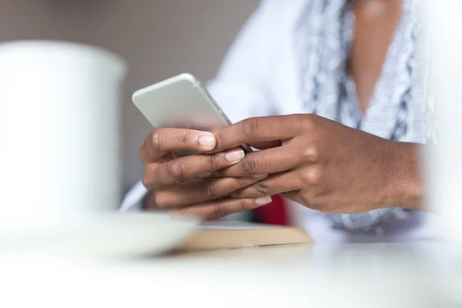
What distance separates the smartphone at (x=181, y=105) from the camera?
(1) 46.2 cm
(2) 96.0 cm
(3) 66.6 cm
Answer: (3) 66.6 cm
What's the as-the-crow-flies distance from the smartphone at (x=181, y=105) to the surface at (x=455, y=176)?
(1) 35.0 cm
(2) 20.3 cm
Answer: (1) 35.0 cm
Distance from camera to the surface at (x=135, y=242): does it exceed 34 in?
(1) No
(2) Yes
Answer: (1) No
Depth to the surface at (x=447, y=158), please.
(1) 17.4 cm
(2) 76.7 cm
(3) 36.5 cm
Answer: (3) 36.5 cm
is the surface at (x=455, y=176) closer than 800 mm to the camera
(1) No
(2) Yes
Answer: (2) Yes
